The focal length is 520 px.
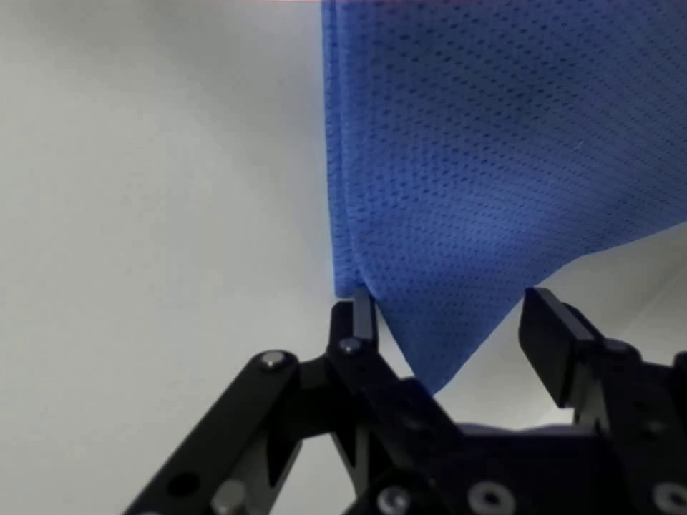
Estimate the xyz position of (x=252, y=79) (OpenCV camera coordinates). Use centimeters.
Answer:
(-2.2, -4.4, 13.1)

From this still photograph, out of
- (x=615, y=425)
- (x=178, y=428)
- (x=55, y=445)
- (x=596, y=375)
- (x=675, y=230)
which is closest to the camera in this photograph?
(x=615, y=425)

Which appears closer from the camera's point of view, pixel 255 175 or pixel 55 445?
pixel 255 175

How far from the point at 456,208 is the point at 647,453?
84mm

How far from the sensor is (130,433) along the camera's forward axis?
18.1cm

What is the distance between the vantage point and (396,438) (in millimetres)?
90

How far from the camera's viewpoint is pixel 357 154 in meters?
0.130

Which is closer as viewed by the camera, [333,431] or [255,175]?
[333,431]

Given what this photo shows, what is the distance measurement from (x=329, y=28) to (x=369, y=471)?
0.096 m

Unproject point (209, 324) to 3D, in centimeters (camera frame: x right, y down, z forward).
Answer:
(-4.3, 2.1, 16.9)

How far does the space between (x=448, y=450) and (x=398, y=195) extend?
0.073 metres

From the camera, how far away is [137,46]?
11.6 cm

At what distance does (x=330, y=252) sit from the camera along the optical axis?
0.174m

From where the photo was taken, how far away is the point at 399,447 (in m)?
0.088

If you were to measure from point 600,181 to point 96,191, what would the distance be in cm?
15.6

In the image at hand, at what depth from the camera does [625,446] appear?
88mm

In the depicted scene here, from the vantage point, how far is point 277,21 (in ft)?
0.411

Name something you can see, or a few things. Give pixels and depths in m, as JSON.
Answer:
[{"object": "folded blue cloth", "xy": [511, 143], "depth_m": 0.149}, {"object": "white counter", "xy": [82, 287], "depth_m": 0.142}]
